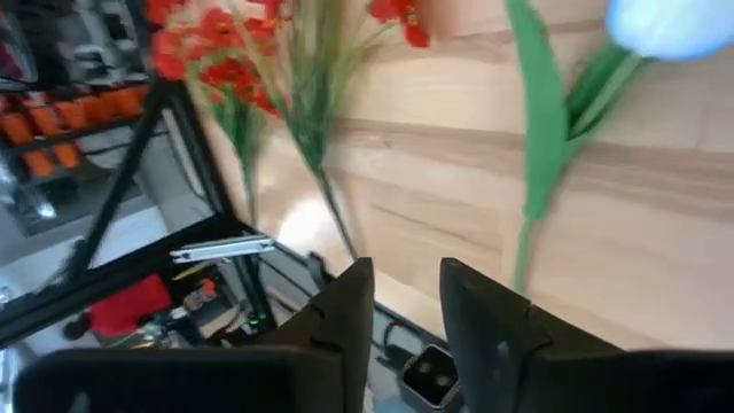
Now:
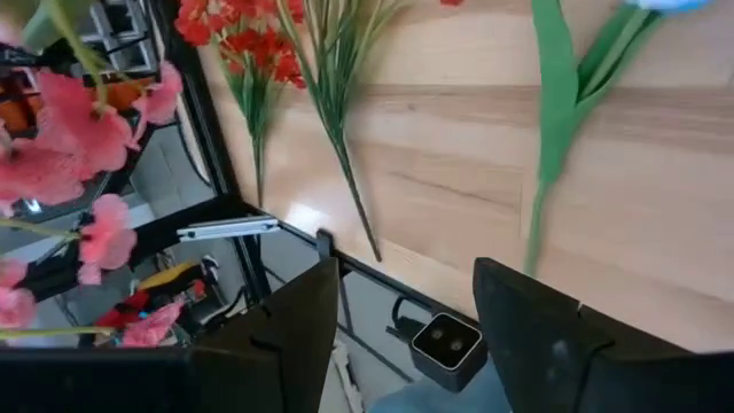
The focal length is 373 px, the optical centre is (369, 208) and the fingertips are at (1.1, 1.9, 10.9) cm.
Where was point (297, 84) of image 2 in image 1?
[275, 114]
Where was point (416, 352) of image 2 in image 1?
[404, 387]
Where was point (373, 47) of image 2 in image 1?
[347, 83]
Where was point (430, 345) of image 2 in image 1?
[417, 379]
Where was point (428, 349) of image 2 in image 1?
[414, 384]
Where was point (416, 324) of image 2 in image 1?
[405, 353]
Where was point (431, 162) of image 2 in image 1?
[411, 198]
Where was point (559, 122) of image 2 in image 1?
[545, 161]
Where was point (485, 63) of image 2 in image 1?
[459, 107]
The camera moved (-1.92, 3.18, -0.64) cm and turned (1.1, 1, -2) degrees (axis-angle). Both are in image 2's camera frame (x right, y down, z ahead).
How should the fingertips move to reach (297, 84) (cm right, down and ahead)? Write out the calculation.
In image 1: (275, 114)
Lens distortion: small
Without the rotation = (275, 114) rotated by (-1.1, -1, 2) degrees = (272, 118)
Disparity in y = 118 - 84 = 34 px
Pixels from centre = 118 - 208 = -90 px
Depth = (focal length * move down - pixels from centre * move ahead) / disparity = (373 * 3.18 - (-90) * (-0.64)) / 34 = (1186.14 - 57.6) / 34 = 1128.54 / 34 = 33.2 cm
Right of the camera = (x - centre x) * depth / focal length = (297 - 369) * 33.2 / 373 = -6.4 cm
Down from the camera = (y - centre y) * depth / focal length = (84 - 208) * 33.2 / 373 = -11.0 cm
From the fingertips = (right, down, depth) - fingertips = (-6.4, -11.0, 33.2) - (1.1, 1.9, 10.9) = (-7.5, -12.9, 22.3) cm
Between the fingers? no
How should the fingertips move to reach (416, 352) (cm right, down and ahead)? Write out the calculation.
In image 1: (404, 387)
Lens distortion: small
Without the rotation = (404, 387) rotated by (-1.1, -1, 2) degrees = (391, 397)
Disparity in y = 397 - 352 = 45 px
Pixels from centre = 397 - 208 = 189 px
Depth = (focal length * move down - pixels from centre * move ahead) / disparity = (373 * 3.18 - 189 * (-0.64)) / 45 = (1186.14 - (-120.96)) / 45 = 1307.1 / 45 = 29.0 cm
Right of the camera = (x - centre x) * depth / focal length = (416 - 369) * 29.0 / 373 = 3.7 cm
Down from the camera = (y - centre y) * depth / focal length = (352 - 208) * 29.0 / 373 = 11.2 cm
From the fingertips = (right, down, depth) - fingertips = (3.7, 11.2, 29.0) - (1.1, 1.9, 10.9) = (2.6, 9.3, 18.1) cm
Between the fingers? no
